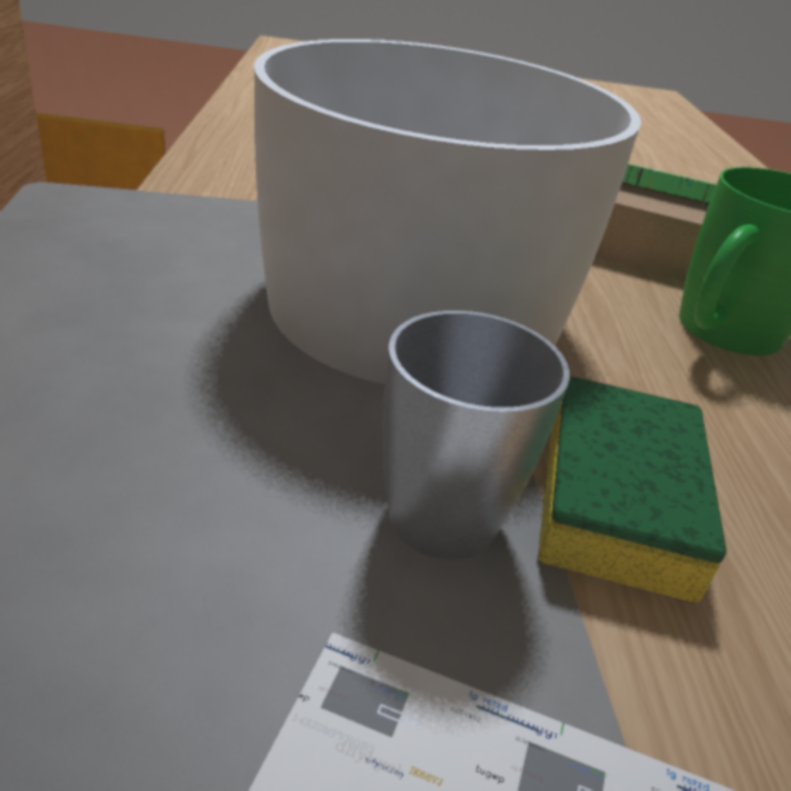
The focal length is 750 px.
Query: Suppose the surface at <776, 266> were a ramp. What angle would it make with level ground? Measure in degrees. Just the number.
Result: 87
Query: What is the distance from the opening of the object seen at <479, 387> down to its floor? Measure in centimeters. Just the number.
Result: 7.2
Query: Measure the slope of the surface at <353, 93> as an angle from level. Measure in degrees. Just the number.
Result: 88
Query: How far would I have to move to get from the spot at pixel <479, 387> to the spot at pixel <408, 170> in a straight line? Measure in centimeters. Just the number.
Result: 8.9
